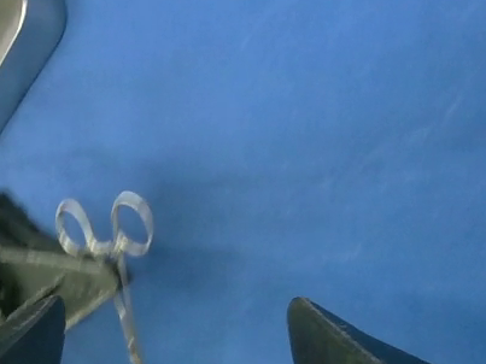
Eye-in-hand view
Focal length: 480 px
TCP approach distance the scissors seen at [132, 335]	11 cm.
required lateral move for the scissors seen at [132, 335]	Left.
